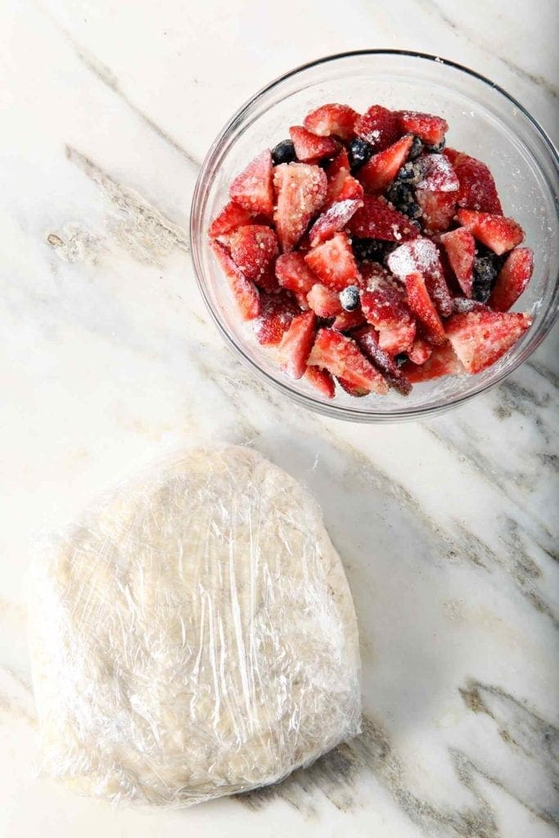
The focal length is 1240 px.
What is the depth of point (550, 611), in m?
0.660
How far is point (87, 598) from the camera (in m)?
0.601
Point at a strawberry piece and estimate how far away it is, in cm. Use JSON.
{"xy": [387, 309], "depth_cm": 55.3}
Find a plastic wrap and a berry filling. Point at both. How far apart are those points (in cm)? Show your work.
Plastic wrap: pixel (193, 636), depth ≈ 60.3 cm
Berry filling: pixel (372, 254), depth ≈ 56.9 cm
Difference in the image plane ≈ 20.0 cm
Depth difference = 60.3 − 56.9 = 3.4 cm
Straight-line distance = √(difference in the image plane² + depth difference²) = √(20.0² + 3.4²) = 20.3 cm
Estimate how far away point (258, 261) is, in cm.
57.2
